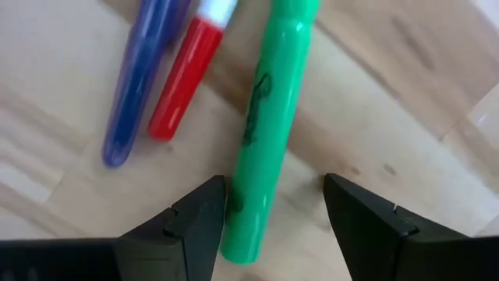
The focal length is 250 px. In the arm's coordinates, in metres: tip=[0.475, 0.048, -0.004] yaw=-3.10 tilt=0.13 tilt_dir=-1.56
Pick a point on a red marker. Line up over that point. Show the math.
Red marker: at (207, 27)
Where the gripper would land: (277, 184)
Error right in the picture ≈ -0.025 m
Error up in the picture ≈ 0.061 m
Picture right, in the arm's axes = (cos(yaw), sin(yaw)) = (cos(-3.10), sin(-3.10)) = (-0.999, -0.042)
Picture up, in the arm's axes = (-sin(yaw), cos(yaw)) = (0.042, -0.999)
Move = error right · picture right + error up · picture up = -0.025 · (-0.999, -0.042) + 0.061 · (0.042, -0.999) = (0.028, -0.060) m
Target = tip + move = (0.475, 0.048) + (0.028, -0.060) = (0.503, -0.012) m
Length of the move = √(0.028² + (-0.060)²) = 0.066 m
Lined up to begin with (within 0.02 m)? 0.066 ≥ 0.02, so no
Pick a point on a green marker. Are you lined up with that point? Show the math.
Green marker: at (286, 37)
Where the gripper would land: (277, 184)
Error right in the picture ≈ 0.000 m
Error up in the picture ≈ 0.057 m
Picture right, in the arm's axes = (cos(yaw), sin(yaw)) = (cos(-3.10), sin(-3.10)) = (-0.999, -0.042)
Picture up, in the arm's axes = (-sin(yaw), cos(yaw)) = (0.042, -0.999)
Move = error right · picture right + error up · picture up = 0.000 · (-0.999, -0.042) + 0.057 · (0.042, -0.999) = (0.002, -0.057) m
Target = tip + move = (0.475, 0.048) + (0.002, -0.057) = (0.477, -0.009) m
Length of the move = √(0.002² + (-0.057)²) = 0.057 m
Lined up (within 0.02 m)? 0.057 ≥ 0.02, so no
